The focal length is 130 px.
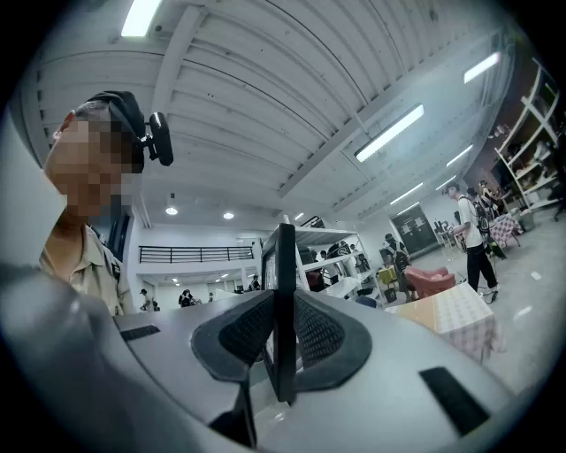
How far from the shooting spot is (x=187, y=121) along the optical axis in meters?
1.001

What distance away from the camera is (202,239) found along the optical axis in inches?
249.58

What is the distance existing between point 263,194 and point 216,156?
972 mm

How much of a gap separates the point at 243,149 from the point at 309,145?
2.996 ft

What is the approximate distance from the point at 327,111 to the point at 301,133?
42.7cm

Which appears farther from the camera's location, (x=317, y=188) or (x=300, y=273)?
(x=317, y=188)

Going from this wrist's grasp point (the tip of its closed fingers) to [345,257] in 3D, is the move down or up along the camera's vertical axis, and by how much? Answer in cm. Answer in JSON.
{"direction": "down", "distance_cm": 42.4}

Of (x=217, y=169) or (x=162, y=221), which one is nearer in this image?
(x=217, y=169)

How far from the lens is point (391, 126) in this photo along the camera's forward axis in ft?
3.858

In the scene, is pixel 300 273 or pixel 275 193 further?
pixel 275 193

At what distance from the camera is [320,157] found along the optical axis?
1.780 m

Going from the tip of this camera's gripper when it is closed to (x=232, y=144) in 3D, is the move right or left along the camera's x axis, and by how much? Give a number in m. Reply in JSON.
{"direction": "left", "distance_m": 0.644}

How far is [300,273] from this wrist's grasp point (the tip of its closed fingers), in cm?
117.5

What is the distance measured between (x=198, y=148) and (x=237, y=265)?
22.387 ft

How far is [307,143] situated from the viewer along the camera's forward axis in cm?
169.2

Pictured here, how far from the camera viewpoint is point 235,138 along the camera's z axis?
1.374m

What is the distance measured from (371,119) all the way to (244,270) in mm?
7858

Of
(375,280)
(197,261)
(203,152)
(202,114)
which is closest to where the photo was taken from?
(202,114)

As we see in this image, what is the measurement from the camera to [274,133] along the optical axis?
1444 mm

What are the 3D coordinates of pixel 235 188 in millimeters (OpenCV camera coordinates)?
(-770, -569, 1978)

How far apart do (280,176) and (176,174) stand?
1.618 m

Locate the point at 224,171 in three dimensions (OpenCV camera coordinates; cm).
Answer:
(-88.4, -78.7, 176.5)

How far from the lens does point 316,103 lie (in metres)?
1.169

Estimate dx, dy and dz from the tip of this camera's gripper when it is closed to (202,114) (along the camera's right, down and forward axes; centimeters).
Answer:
(-84.2, -118.8, 89.0)

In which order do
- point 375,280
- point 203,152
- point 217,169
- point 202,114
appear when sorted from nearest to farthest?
point 202,114
point 203,152
point 217,169
point 375,280

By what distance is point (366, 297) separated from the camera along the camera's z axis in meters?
1.653

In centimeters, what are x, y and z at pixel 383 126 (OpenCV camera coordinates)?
(155.6, -156.6, 151.8)
